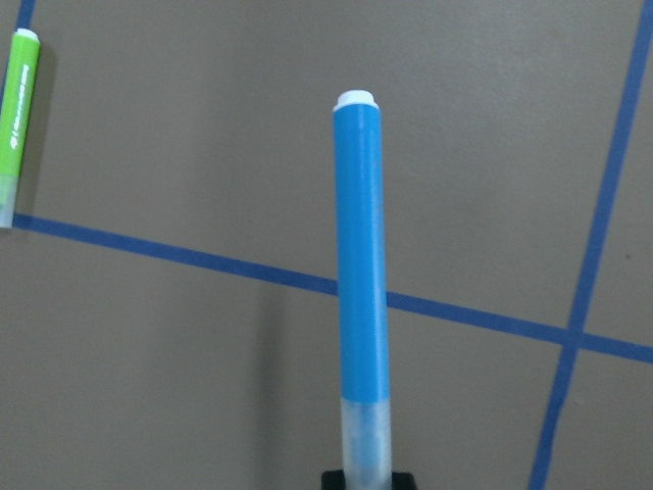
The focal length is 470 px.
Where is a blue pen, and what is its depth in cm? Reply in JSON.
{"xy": [357, 114], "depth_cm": 13.9}
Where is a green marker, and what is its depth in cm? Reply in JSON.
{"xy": [23, 55], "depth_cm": 30.5}
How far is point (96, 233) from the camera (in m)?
0.31
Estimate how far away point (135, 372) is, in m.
0.31
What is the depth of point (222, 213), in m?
0.31
